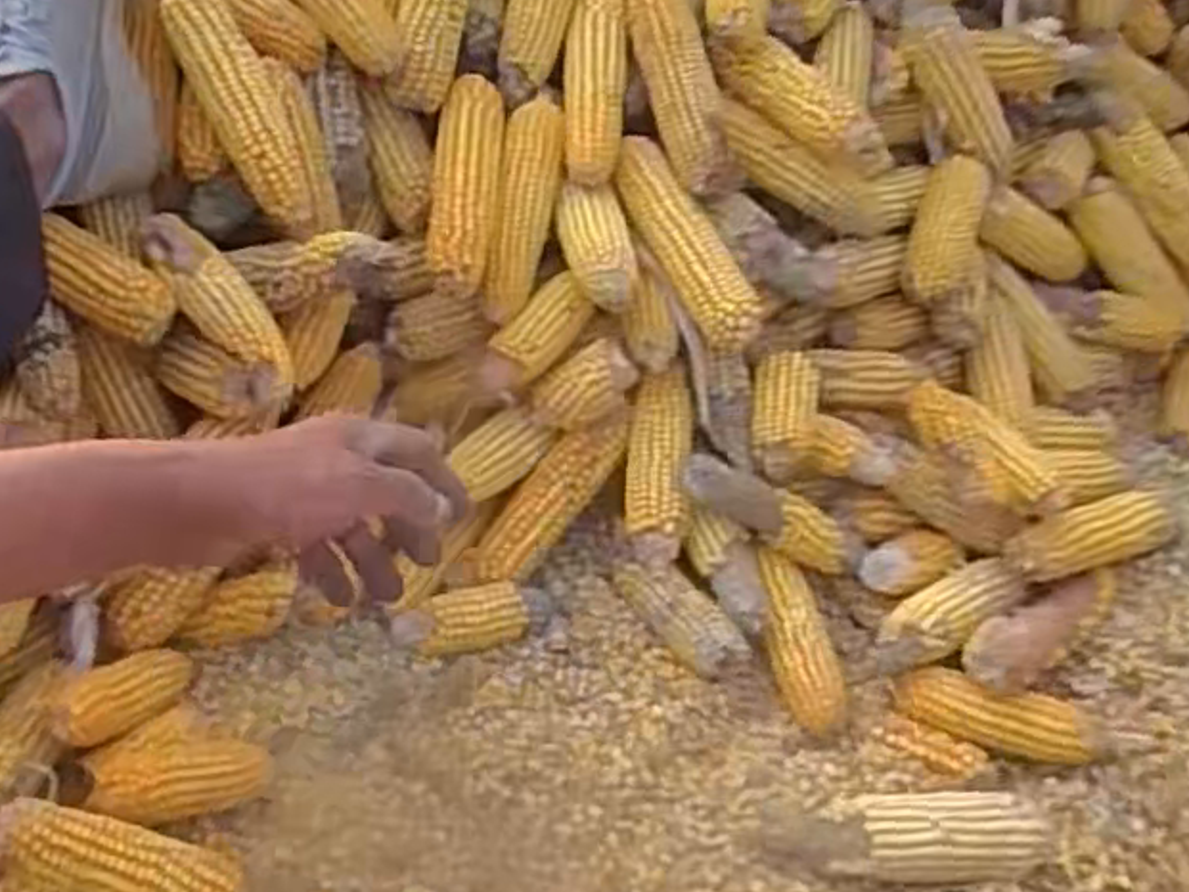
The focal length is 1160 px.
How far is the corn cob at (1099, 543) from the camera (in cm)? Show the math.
Opposite edges: (1005, 561), (1171, 513)
True size ≈ 12.9 cm
Size in the image = √((1171 − 1005)² + (561 − 513)²) = 173 px
Distance = focal length × true size / size in the image = 1160 × 12.9 / 173 = 86.5 cm
